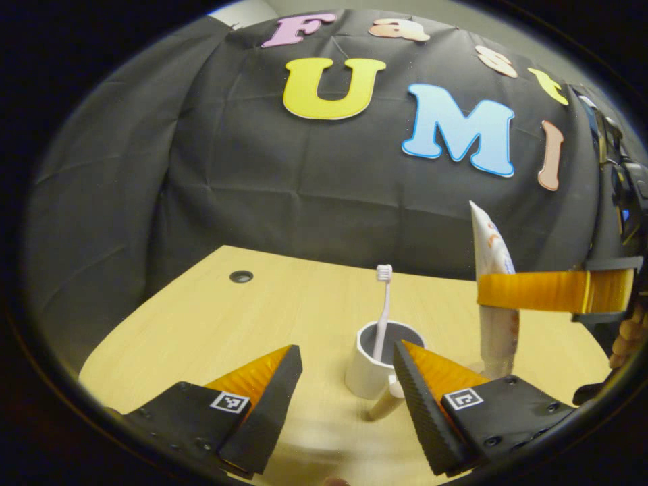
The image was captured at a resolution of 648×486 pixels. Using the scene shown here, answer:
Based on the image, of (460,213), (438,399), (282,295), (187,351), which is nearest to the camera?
(438,399)

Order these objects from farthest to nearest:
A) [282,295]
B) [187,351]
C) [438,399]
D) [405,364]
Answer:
[282,295] → [187,351] → [405,364] → [438,399]

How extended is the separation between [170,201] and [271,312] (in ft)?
2.284

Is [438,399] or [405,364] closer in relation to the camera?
[438,399]

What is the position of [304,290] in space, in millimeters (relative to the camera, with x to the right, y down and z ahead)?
(-39, 107, 418)

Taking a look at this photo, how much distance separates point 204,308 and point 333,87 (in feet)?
2.464

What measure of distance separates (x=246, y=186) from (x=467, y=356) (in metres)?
0.736

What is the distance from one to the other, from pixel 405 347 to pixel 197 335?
306mm

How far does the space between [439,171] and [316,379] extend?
638 millimetres

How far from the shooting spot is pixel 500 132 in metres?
0.446

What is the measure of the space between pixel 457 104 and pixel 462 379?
0.785m

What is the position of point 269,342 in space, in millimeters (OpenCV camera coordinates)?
(-82, 163, 278)

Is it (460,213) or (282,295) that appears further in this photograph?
(460,213)

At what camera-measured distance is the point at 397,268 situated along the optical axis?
2.150ft

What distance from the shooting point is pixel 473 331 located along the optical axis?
29.8 cm

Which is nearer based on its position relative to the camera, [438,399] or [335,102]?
[438,399]

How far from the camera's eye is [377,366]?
6.57 inches

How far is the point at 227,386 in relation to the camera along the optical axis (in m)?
0.076

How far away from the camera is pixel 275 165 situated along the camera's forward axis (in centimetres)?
60.2

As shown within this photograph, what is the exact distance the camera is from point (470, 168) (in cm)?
51.3

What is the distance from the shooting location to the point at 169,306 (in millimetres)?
315

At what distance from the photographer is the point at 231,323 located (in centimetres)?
30.6

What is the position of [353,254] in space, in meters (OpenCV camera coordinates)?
(0.090, 0.039, 0.658)
